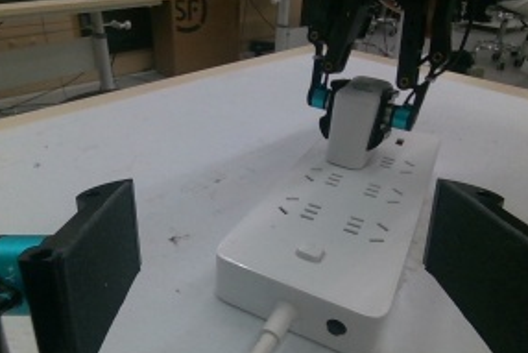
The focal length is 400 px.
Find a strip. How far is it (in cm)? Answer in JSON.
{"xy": [336, 237], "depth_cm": 21.2}
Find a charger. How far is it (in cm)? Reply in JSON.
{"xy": [355, 124], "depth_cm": 26.0}
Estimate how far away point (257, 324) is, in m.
0.200
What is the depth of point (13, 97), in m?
2.181
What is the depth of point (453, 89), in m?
0.522
